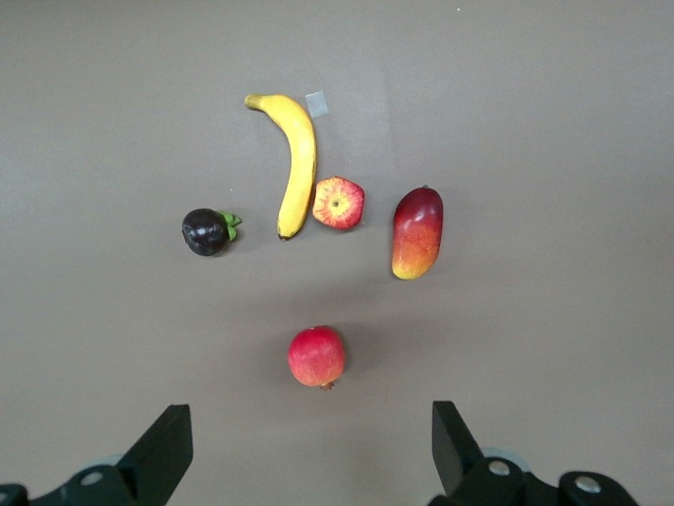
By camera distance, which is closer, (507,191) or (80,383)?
(507,191)

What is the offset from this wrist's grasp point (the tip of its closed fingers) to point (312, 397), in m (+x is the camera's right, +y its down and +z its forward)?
(-0.032, 0.149, 0.448)

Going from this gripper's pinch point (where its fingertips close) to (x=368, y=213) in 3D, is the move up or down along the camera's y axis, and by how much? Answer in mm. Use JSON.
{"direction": "up", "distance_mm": 123}

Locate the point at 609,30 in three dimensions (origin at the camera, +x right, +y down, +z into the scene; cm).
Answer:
(34.3, -29.0, 51.7)

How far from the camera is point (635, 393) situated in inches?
23.78

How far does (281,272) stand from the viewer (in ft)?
1.904

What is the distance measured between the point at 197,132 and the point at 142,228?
0.155 metres

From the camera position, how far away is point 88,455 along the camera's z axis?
634mm

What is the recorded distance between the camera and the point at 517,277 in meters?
0.575

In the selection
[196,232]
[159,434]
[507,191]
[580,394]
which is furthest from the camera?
[580,394]

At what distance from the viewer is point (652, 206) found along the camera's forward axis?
1.816ft

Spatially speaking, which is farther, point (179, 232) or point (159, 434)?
point (179, 232)

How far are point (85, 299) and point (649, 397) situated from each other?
84.5 centimetres

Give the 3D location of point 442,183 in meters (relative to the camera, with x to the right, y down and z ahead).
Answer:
(0.139, -0.100, 0.554)

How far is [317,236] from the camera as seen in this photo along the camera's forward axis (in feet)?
1.872

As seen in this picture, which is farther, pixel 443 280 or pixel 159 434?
pixel 443 280

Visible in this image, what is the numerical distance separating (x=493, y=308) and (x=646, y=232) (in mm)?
232

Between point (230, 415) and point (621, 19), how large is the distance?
0.763 meters

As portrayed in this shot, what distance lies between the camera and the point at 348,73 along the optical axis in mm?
532

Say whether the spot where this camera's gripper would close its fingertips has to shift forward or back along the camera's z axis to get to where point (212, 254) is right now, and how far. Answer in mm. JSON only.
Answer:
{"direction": "forward", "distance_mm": 382}

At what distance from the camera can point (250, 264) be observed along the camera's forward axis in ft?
1.898

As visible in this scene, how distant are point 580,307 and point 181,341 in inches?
22.88

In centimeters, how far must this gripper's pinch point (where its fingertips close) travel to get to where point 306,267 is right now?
41.8

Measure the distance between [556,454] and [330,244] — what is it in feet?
1.566

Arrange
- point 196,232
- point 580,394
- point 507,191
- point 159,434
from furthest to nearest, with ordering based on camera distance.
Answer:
1. point 580,394
2. point 507,191
3. point 196,232
4. point 159,434

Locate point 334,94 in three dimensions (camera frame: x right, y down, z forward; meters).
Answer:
(-0.008, -0.215, 0.537)

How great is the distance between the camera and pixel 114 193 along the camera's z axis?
0.563m
